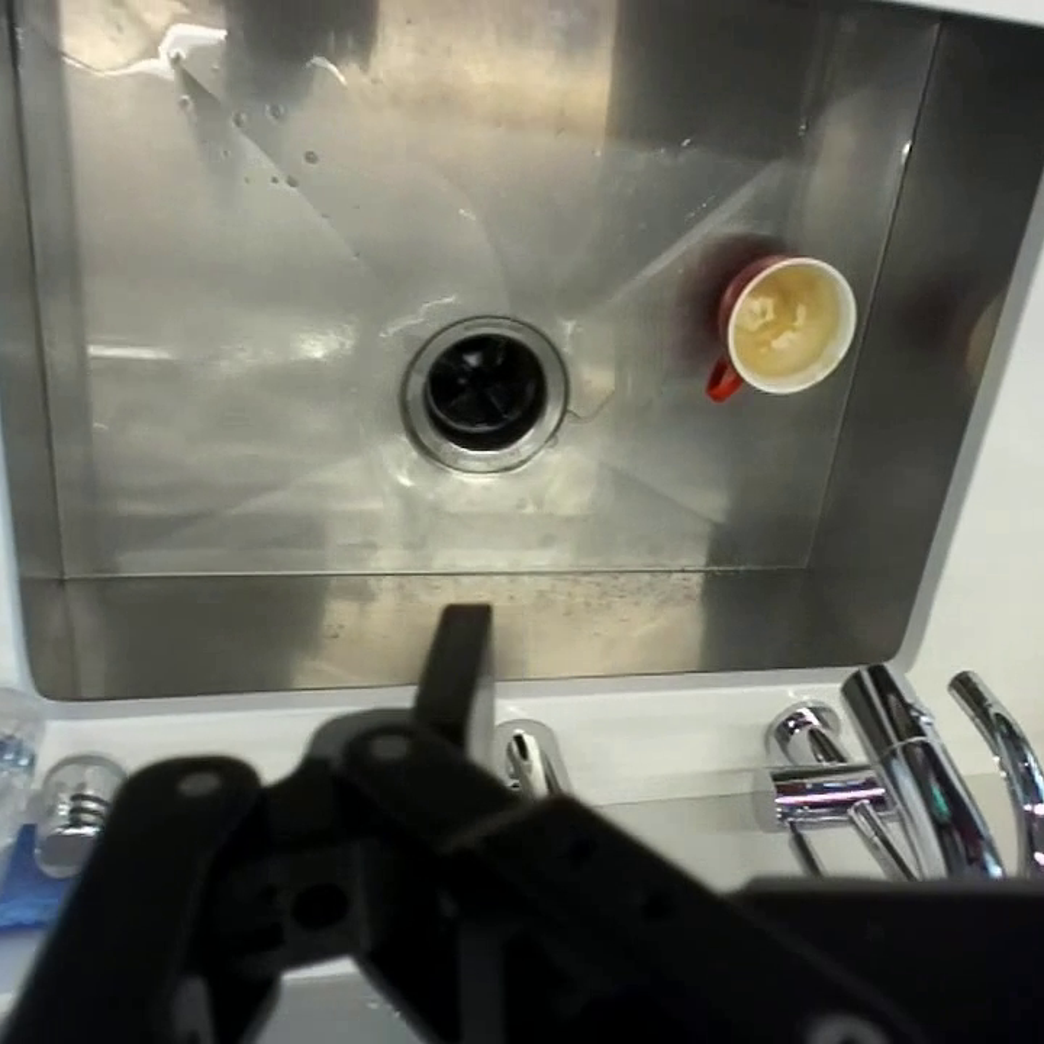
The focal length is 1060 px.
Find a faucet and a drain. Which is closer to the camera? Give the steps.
Faucet: pixel (809, 802), depth ~ 64.6 cm
Drain: pixel (487, 379), depth ~ 74.4 cm
Compare the depths: 64.6 < 74.4
Answer: faucet
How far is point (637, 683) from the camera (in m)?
0.690
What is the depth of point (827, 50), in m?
0.696
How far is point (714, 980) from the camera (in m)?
0.074
